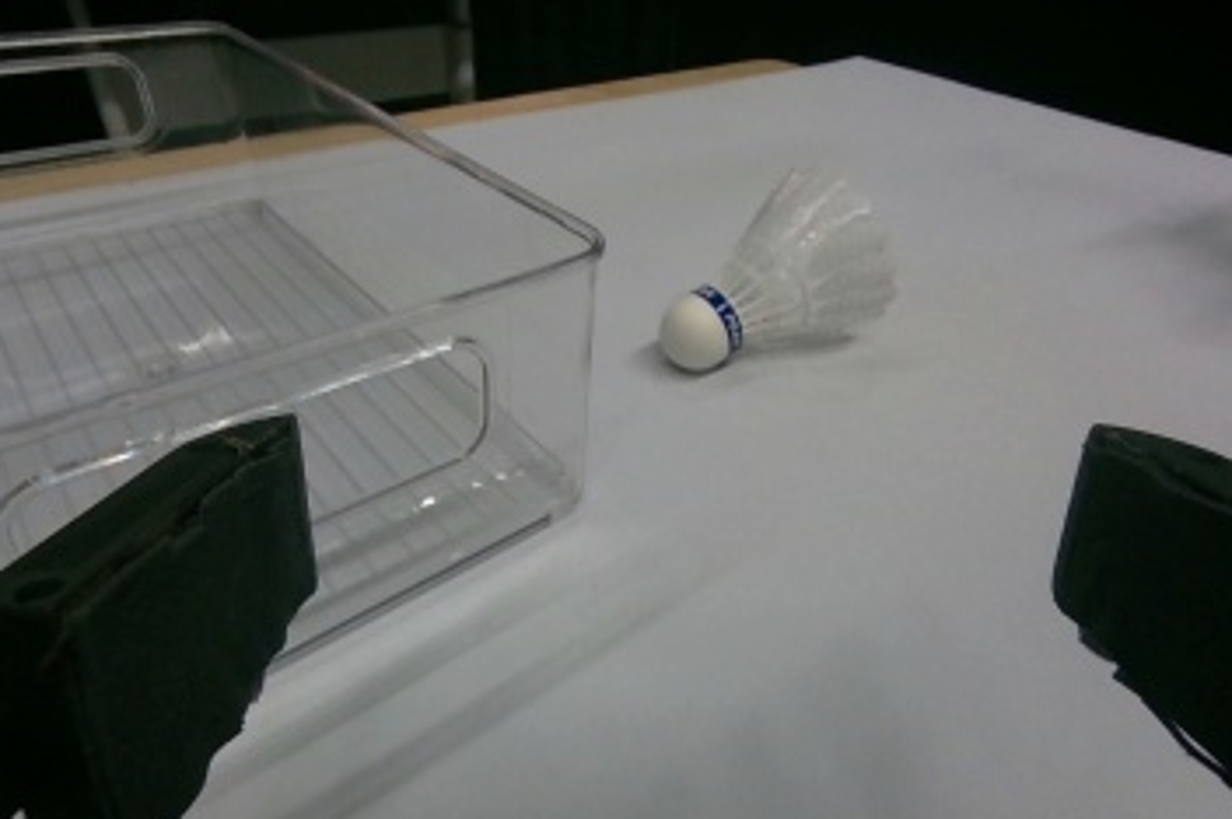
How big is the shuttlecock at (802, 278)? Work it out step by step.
Actual size ~ 6.7 cm
Endpoints: (736, 352), (870, 204)
Size in pixels = sqrt((870 - 736)**2 + (352 - 204)**2) = 200 px
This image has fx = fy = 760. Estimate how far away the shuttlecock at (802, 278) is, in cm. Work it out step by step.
Distance from the camera = focal length * actual size / size in pixels = 760 * 6.7 / 200 = 25.5 cm
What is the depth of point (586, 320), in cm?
17.4
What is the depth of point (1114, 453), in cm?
7.9
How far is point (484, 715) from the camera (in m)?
0.162
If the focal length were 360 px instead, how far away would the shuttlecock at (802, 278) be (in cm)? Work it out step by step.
Distance from the camera = focal length * actual size / size in pixels = 360 * 6.7 / 200 = 12.1 cm
